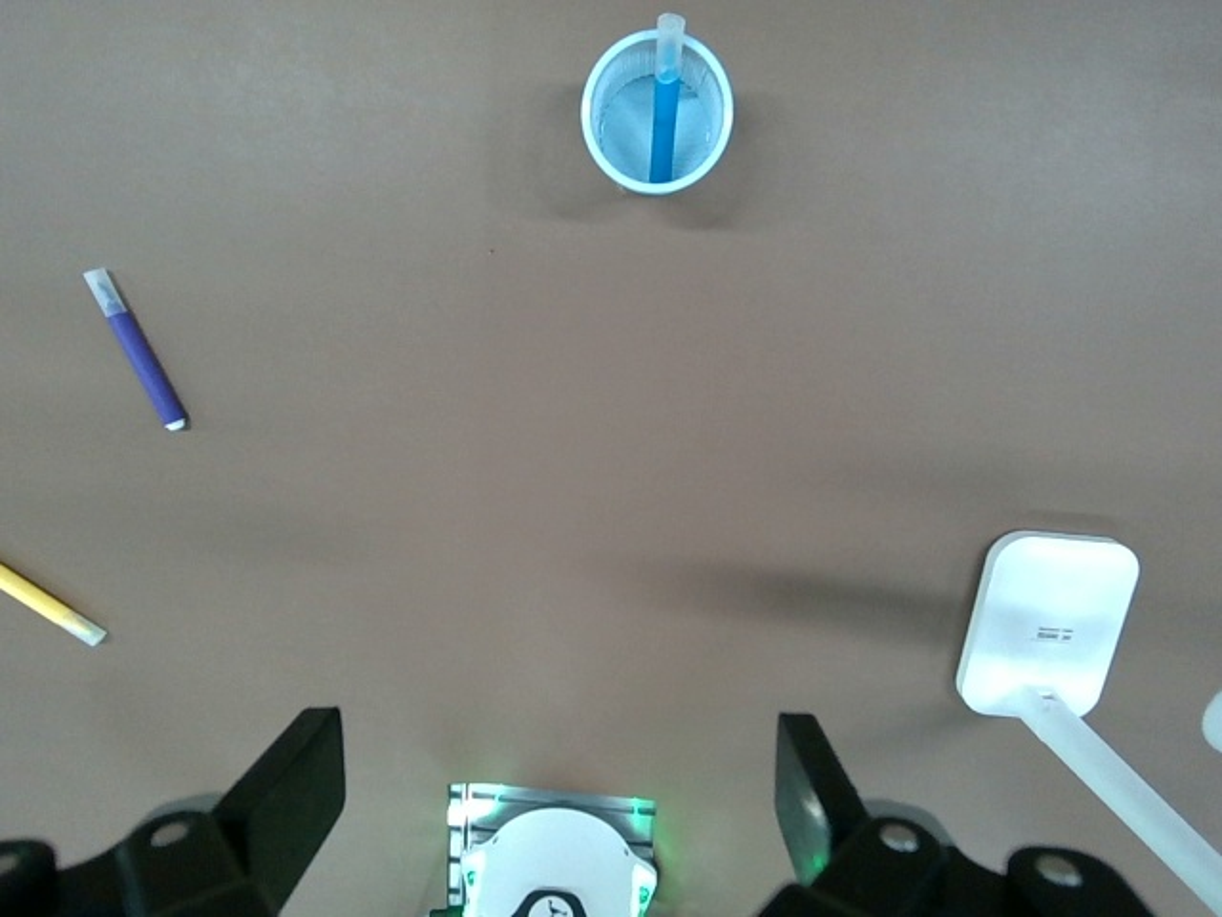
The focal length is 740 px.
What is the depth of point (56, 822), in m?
0.723
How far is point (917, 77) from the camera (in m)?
0.512
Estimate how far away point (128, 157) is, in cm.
54.4
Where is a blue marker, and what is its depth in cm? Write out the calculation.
Pixel: (134, 342)
Edges: (94, 270), (179, 428)
Span in the image = sqrt((179 - 94)^2 + (428 - 270)^2) = 179 px
Actual span: about 13.4 cm
Depth = focal length * actual span / span in the image = 740 * 13.4 / 179 = 55.4 cm
